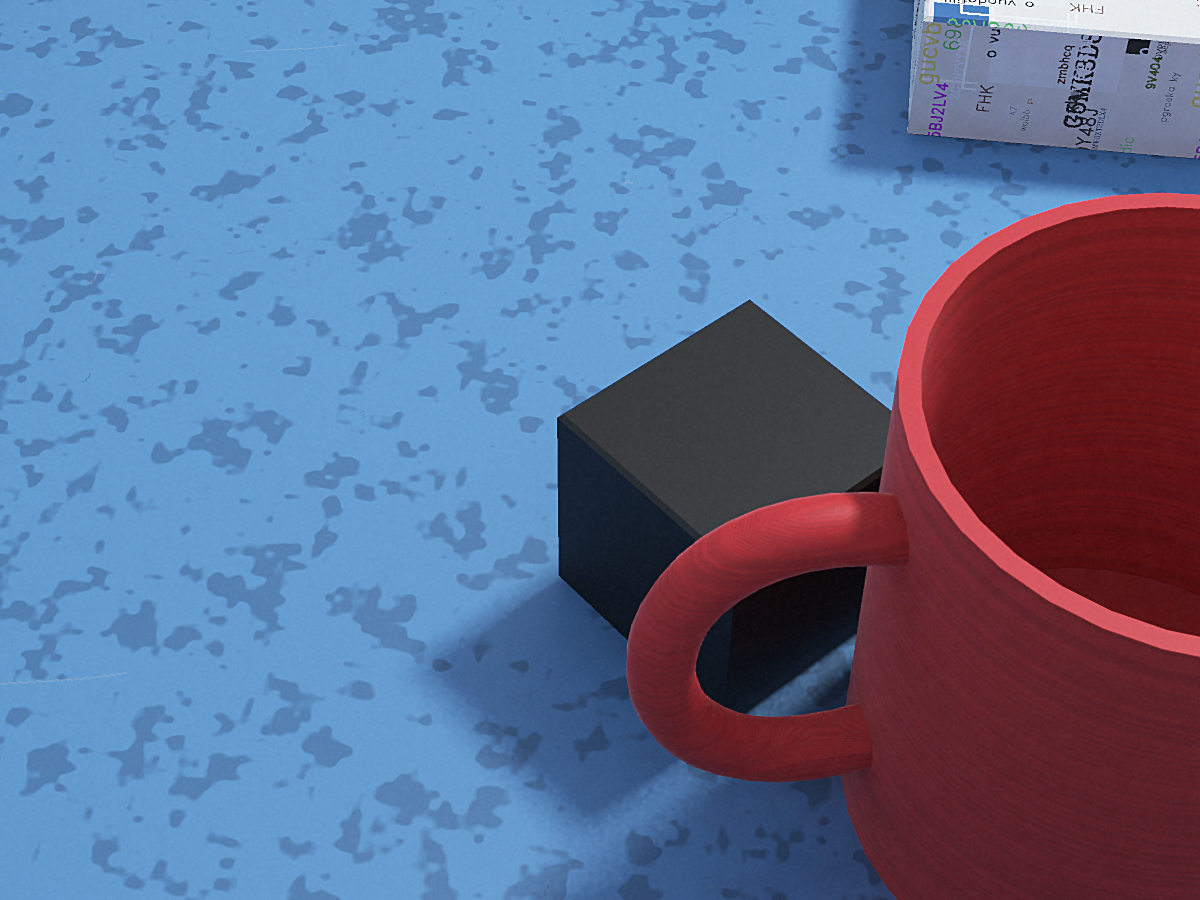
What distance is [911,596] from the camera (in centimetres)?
29.7

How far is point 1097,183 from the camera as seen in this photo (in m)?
0.45

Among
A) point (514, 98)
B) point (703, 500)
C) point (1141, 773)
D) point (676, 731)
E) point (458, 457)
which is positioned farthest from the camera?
point (514, 98)

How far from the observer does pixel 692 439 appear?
34.6 centimetres

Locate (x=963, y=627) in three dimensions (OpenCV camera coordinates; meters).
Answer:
(0.047, 0.023, 0.286)

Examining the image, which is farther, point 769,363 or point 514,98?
point 514,98

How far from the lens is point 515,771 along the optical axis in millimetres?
355

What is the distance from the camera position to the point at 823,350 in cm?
41.8

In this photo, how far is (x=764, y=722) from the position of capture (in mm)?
329

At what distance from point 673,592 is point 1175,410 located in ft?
0.32

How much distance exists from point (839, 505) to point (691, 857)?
3.11 inches

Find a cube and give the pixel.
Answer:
(708, 469)

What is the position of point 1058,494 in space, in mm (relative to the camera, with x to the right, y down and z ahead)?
(76, 7, 363)

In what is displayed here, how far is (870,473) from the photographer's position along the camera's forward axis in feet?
1.12

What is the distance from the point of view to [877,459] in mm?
344

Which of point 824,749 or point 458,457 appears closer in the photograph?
point 824,749
